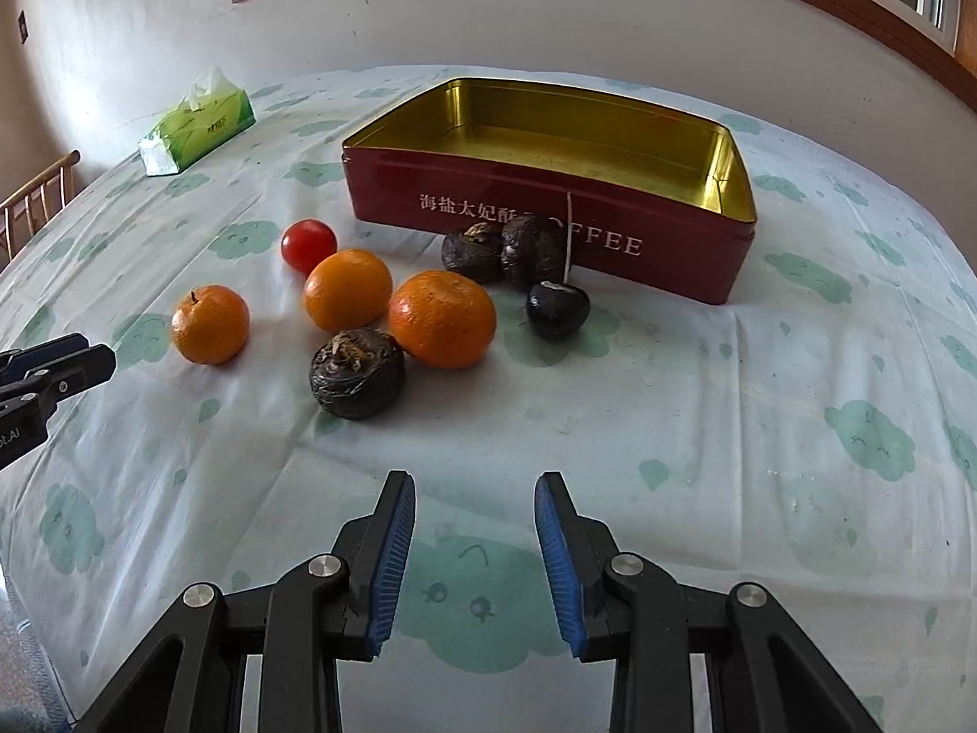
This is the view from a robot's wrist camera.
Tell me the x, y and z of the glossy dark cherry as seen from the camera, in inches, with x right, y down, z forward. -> (1.4, -1.0, 6.8)
